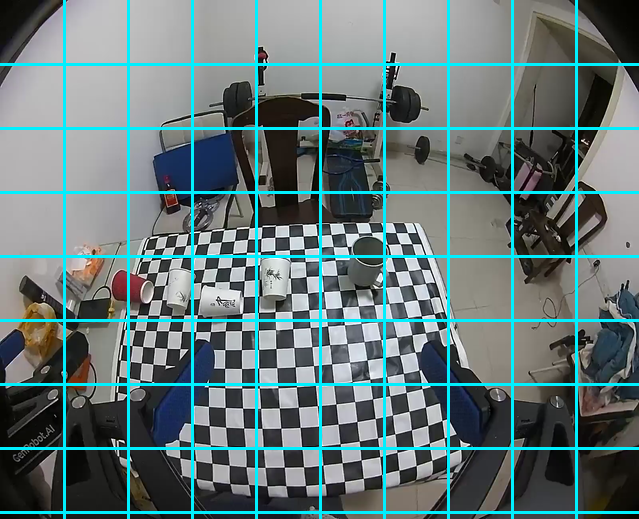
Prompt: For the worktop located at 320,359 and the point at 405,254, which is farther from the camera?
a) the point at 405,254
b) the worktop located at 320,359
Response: a) the point at 405,254

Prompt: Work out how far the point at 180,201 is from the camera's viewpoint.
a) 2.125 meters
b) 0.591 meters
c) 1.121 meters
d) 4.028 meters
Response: c) 1.121 meters

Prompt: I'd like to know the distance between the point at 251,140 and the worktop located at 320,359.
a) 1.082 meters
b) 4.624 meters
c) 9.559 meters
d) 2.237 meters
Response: d) 2.237 meters

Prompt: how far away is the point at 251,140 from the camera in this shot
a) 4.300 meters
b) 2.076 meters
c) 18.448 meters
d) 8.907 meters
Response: b) 2.076 meters

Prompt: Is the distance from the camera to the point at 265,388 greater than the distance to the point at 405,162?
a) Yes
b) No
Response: b) No

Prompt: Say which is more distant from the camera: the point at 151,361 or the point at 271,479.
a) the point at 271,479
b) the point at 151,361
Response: b) the point at 151,361

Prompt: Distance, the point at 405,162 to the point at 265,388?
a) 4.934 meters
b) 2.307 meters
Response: b) 2.307 meters

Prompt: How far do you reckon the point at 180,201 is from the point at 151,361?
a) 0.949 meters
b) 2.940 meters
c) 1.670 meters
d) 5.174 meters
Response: a) 0.949 meters

